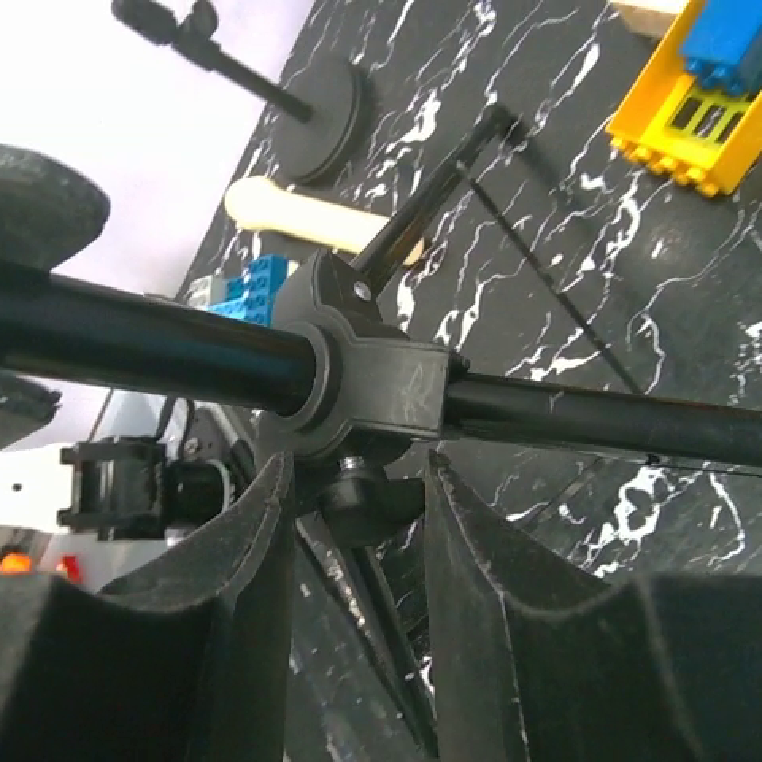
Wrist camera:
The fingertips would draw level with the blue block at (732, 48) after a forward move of 8.8 inches.
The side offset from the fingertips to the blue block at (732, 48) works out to 6.6 inches right.
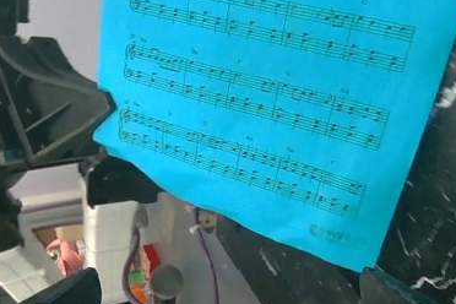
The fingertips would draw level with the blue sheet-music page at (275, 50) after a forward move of 6.2 inches.
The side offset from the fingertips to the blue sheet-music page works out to 0.9 inches right.
